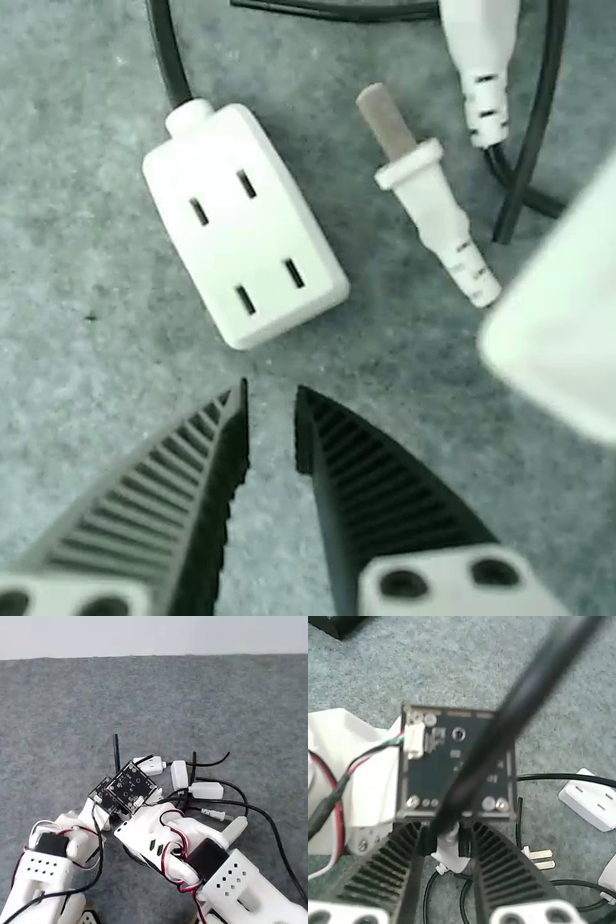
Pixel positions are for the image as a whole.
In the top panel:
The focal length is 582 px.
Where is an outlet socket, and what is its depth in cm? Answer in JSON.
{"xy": [243, 239], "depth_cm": 11.9}
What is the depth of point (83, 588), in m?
0.07
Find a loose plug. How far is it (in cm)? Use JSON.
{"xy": [425, 186], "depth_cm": 11.8}
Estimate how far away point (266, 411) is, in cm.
14.0
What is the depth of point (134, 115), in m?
0.14
